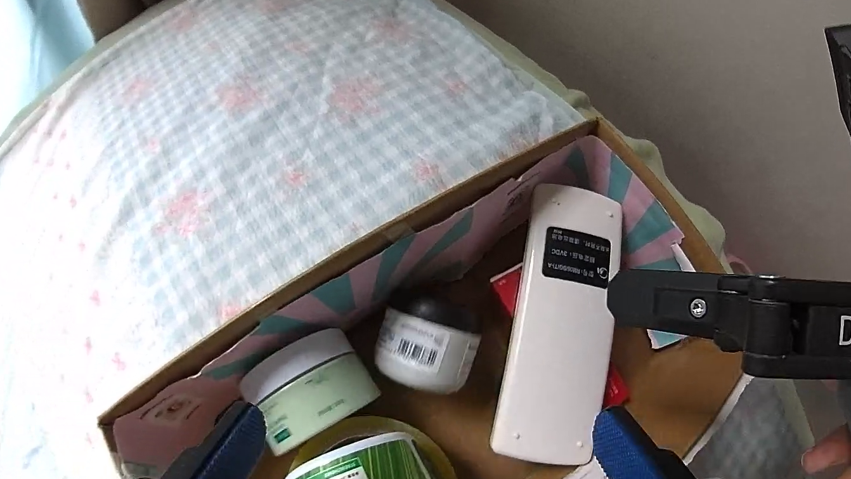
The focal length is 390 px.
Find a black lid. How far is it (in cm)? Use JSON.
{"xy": [415, 304], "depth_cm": 20.0}
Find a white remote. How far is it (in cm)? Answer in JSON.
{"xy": [562, 329], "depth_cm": 19.5}
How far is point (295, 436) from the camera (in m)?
0.169
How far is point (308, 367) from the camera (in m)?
0.178
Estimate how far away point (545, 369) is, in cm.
19.1
